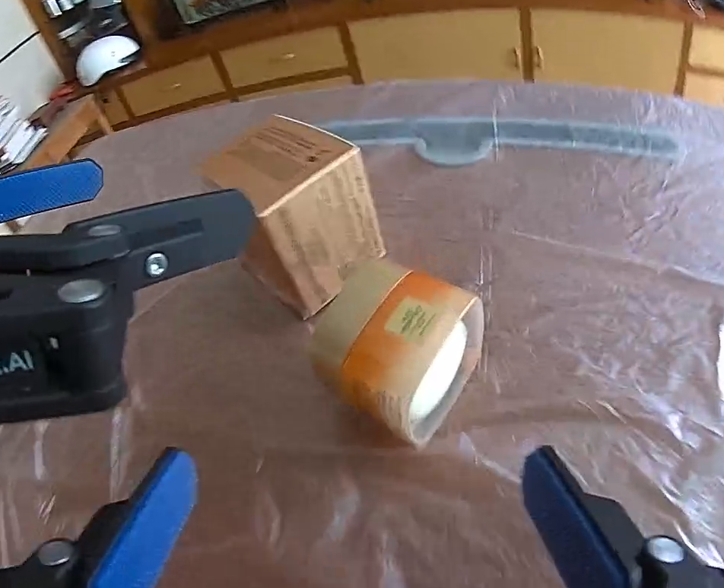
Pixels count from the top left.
From the viewpoint of this photo, the spot at (540,119) is 0.245 m away.
The camera is separated from the round paper tub at (398,348) by 0.122 m.
In the real scene, the spot at (258,394) and the round paper tub at (398,348) are separated by 0.073 m, point to point.
The spot at (512,260) has a depth from the camera of 0.185 m.
The spot at (6,157) appears at a camera distance of 1.258 m.
From the spot at (6,157) to the spot at (423,315) it is 1.782 m.
As the crow flies, the spot at (540,119) to the spot at (260,394) is 0.212 m.
The spot at (41,255) appears at a camera distance of 0.072 m.
